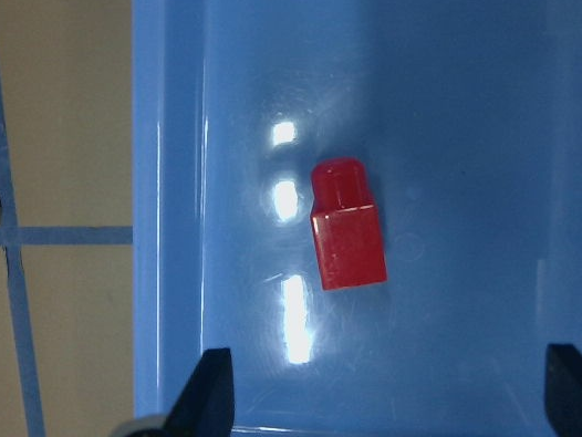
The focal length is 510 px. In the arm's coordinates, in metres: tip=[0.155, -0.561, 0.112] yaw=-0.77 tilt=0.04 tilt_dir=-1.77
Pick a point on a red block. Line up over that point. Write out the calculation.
Red block: pixel (344, 215)
Where the gripper would land: (370, 275)
Gap right in the picture ≈ -0.012 m
Gap up in the picture ≈ 0.028 m
Picture right, in the arm's axes = (cos(yaw), sin(yaw)) = (cos(-0.77), sin(-0.77)) = (0.718, -0.696)
Picture up, in the arm's axes = (-sin(yaw), cos(yaw)) = (0.696, 0.718)
Move = gap right × picture right + gap up × picture up = -0.012 × (0.718, -0.696) + 0.028 × (0.696, 0.718) = (0.011, 0.028) m
New position = tip + move = (0.155, -0.561) + (0.011, 0.028) = (0.166, -0.533) m
Length of the move = √(0.011² + 0.028²) = 0.030 m
Lined up already (within 0.02 m)? 0.030 ≥ 0.02, so no
